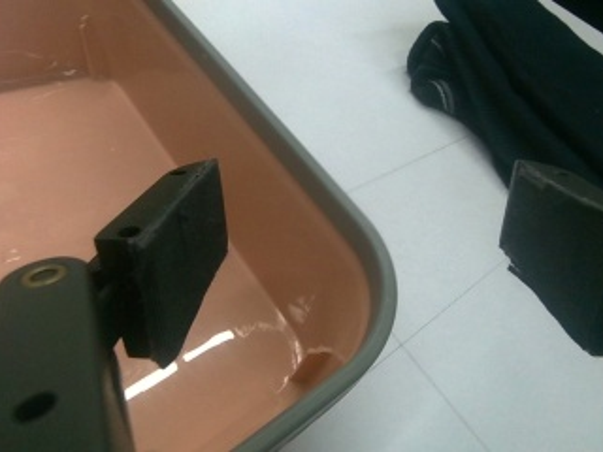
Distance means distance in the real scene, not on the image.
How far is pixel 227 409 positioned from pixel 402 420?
0.076 meters

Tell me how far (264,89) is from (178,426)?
224 mm

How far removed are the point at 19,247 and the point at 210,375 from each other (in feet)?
0.351

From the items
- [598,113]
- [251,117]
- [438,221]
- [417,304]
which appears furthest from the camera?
[598,113]

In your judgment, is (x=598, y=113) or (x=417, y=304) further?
(x=598, y=113)

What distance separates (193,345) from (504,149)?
24.8 centimetres

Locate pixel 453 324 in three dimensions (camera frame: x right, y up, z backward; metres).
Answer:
(0.081, -0.053, -0.210)

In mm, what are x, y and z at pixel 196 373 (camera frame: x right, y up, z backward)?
(-45, -64, -181)

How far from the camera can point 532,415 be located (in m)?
0.188

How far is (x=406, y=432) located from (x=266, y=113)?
0.145 meters

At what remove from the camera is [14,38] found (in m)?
0.242

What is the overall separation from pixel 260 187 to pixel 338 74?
0.200 metres

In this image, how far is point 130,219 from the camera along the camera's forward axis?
0.083 meters

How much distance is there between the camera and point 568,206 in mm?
82

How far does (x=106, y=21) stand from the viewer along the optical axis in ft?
0.792

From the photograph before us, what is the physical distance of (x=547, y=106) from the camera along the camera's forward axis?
0.287 metres

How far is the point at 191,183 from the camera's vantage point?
0.097 meters

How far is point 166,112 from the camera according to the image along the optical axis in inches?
8.76

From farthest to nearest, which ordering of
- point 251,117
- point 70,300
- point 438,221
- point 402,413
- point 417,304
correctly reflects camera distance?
point 438,221
point 417,304
point 402,413
point 251,117
point 70,300

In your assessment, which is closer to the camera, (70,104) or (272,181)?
(272,181)

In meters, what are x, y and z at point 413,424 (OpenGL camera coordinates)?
(0.050, -0.088, -0.176)

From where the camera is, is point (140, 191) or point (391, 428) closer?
point (391, 428)

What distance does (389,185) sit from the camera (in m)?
0.263
